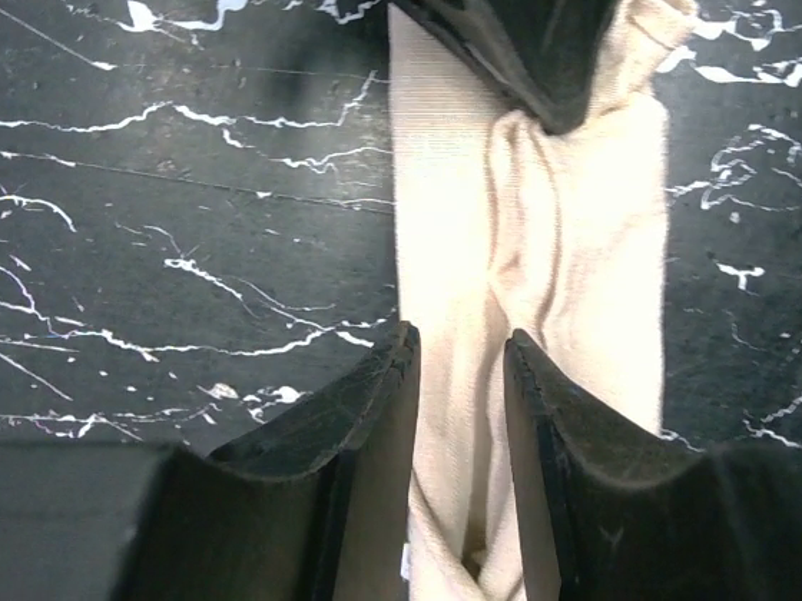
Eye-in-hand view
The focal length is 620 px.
How far must I translate sideways so my jaws align with the cloth at [532, 222]? Measure in inches.
Answer: Estimate: 0.9 inches right.
what's the forward distance to the cloth at [532, 222] from the fingertips along the tool axis
Measure in inches.
Answer: 2.0 inches from the fingertips.
